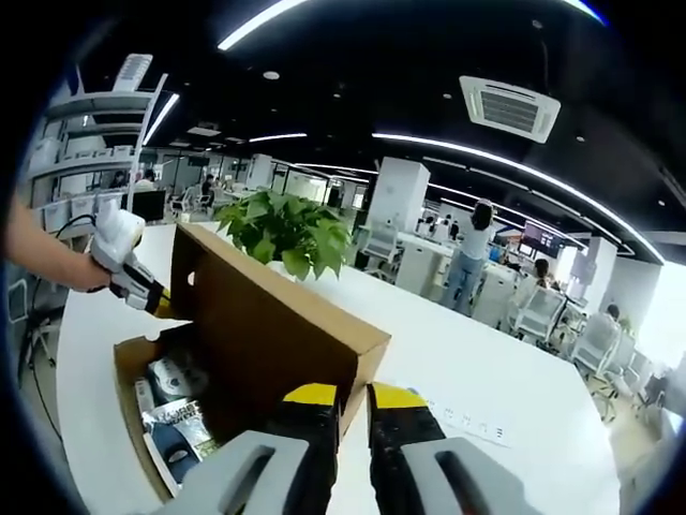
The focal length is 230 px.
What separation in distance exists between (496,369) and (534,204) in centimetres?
614.8

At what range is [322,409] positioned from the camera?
7.6 cm

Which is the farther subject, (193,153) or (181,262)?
(193,153)

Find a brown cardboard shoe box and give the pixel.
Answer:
(133, 359)

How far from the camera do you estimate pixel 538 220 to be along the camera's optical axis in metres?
4.535

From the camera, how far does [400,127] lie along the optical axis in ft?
10.703

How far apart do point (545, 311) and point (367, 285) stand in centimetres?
236.9

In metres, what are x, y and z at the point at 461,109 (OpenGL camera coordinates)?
(1.412, 2.182, -2.134)

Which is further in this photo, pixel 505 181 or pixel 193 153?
pixel 193 153

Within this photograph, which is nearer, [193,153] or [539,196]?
[539,196]

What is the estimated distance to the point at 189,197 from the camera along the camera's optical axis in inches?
152.59

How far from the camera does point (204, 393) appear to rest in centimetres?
20.8

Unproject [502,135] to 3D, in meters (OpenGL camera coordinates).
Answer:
(2.139, 2.025, -2.279)

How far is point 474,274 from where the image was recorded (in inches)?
96.96

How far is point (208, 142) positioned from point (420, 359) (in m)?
7.170

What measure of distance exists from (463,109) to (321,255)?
9.924 feet

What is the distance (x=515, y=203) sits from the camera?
4.796m

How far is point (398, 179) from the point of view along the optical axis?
197.97 inches
